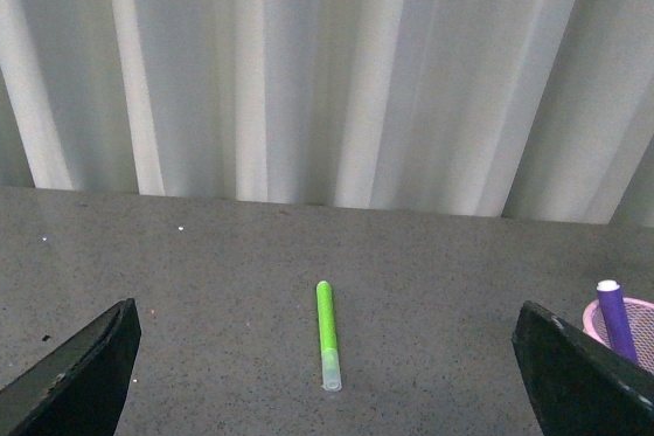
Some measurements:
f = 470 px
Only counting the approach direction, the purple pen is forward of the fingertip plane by 21 cm.
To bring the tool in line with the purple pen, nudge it right.
